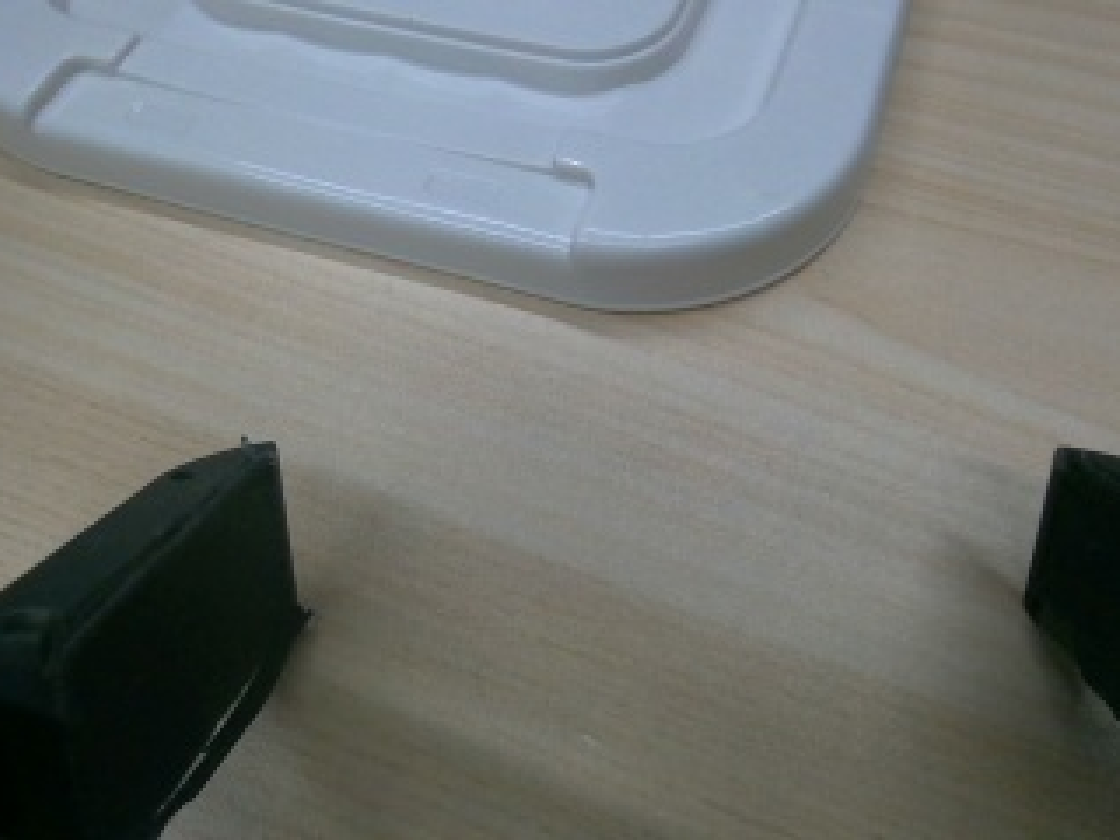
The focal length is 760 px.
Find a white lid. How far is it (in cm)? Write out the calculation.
Position in the image: (600, 152)
Opposite edges: (22, 155), (866, 155)
Span in the image = 866 - 22 = 844 px
Real span: about 13.9 cm
Distance = focal length * real span / span in the image = 760 * 13.9 / 844 = 12.5 cm
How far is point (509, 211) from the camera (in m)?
0.113
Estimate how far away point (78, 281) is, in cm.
12.1
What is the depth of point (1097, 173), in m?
0.130
